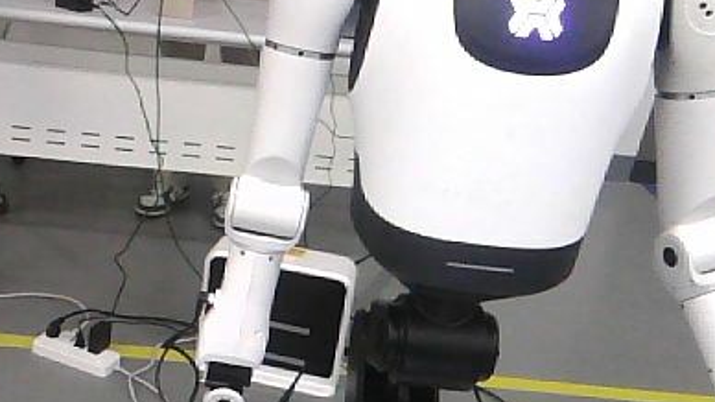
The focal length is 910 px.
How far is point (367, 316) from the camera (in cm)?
124.4
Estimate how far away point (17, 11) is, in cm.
223.0
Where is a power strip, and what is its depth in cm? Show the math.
Location: (63, 347)
Opposite edges: (37, 336), (117, 365)
Apparent size = √((117 − 37)² + (365 − 336)²) = 85 px
Actual size ≈ 21.7 cm
Distance = focal length × actual size / apparent size = 910 × 21.7 / 85 = 232.3 cm
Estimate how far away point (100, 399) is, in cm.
208.7
